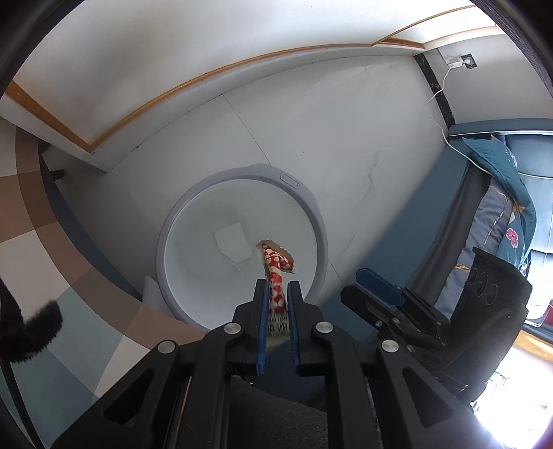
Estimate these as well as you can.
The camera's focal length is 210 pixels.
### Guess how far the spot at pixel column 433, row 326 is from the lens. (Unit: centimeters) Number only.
12.3

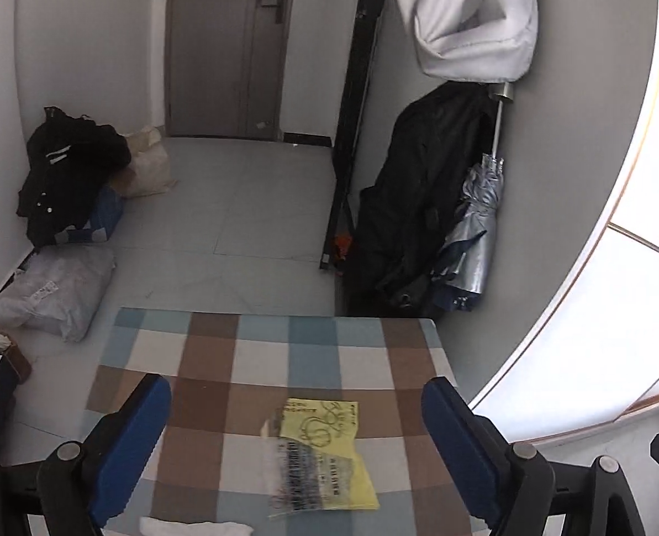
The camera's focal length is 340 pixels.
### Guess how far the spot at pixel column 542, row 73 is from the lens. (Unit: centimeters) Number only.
32.5

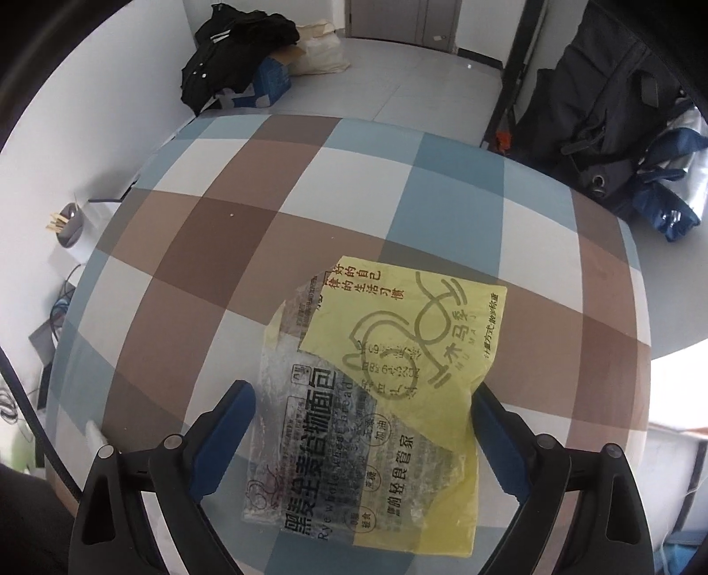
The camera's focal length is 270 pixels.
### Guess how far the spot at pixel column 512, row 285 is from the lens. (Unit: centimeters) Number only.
12.9

